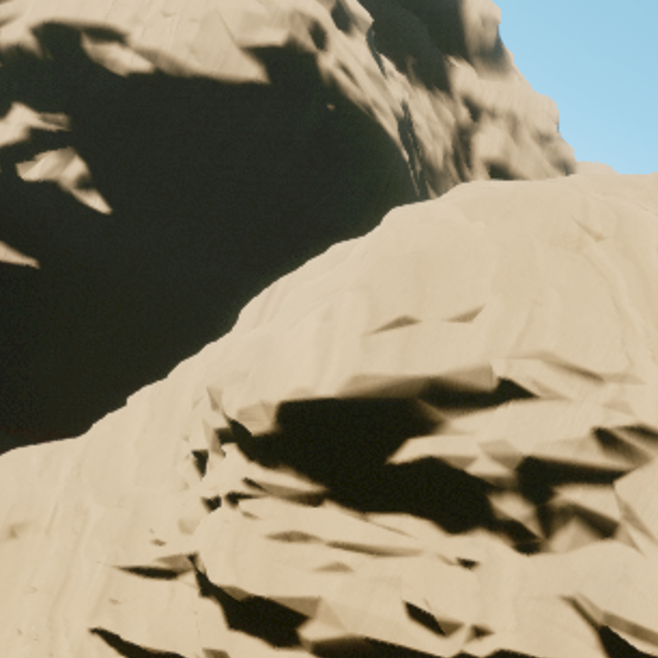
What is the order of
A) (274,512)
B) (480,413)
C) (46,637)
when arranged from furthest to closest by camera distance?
(46,637) > (274,512) > (480,413)

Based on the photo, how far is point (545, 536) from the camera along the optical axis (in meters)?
12.7

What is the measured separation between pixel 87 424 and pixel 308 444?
43942 mm

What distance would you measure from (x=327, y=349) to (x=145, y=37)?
133ft

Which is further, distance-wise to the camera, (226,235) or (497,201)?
(226,235)

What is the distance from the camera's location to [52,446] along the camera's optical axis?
29.1 metres

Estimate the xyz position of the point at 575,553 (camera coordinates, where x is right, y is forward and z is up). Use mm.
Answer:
(4747, 12257, -4321)

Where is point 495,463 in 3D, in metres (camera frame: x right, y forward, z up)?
(3.33, 13.18, -2.69)

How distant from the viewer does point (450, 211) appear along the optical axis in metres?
17.7

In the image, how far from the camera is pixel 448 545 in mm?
13839

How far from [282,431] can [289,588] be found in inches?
139

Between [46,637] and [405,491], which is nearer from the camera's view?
[405,491]

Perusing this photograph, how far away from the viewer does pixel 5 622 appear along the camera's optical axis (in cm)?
2066

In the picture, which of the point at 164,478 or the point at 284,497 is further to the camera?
the point at 164,478

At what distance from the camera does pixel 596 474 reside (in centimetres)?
1213

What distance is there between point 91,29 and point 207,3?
7711mm

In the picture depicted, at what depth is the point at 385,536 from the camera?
14.4 m

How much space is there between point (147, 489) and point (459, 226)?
14.1 m

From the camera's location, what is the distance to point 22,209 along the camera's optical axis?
5208cm

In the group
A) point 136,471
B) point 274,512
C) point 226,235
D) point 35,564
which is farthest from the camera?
point 226,235

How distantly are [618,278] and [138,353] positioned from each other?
4463cm

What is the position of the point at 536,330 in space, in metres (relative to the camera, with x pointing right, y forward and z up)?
(4.05, 13.14, -0.05)

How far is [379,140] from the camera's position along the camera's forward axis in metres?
58.8
